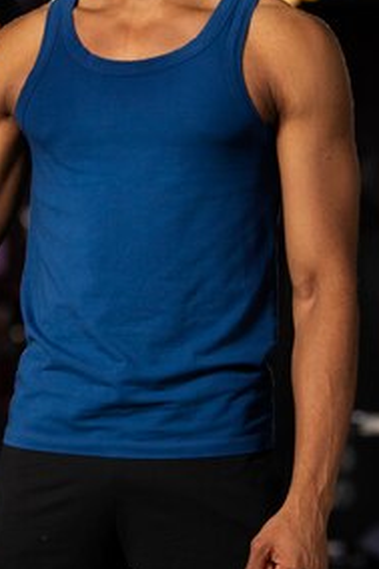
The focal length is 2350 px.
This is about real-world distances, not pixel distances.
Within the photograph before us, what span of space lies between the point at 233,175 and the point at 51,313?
23cm

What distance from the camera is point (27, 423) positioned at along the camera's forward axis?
236cm

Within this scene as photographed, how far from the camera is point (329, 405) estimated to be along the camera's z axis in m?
2.26

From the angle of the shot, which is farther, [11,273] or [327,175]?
[11,273]

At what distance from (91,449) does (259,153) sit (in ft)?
1.10

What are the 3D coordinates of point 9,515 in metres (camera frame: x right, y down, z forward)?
(-0.18, 0.23, 2.37)

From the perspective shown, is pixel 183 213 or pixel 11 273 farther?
pixel 11 273

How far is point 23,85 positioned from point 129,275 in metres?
0.24

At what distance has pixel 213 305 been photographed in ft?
7.56

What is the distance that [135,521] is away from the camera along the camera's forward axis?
2336mm

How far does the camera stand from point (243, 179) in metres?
2.31

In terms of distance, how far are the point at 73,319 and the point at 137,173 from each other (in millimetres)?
160

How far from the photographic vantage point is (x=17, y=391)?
2402mm

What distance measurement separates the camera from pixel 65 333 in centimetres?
233

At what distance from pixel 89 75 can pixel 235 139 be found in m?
0.16

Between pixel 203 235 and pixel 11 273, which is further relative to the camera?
pixel 11 273

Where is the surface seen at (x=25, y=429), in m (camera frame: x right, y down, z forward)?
(-0.17, 0.15, 2.37)

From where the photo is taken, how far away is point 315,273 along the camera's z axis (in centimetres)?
229

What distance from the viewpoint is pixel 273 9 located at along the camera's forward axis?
232 centimetres

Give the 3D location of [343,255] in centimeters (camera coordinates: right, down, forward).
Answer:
(15, -3, 230)

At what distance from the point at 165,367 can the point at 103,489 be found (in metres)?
0.14
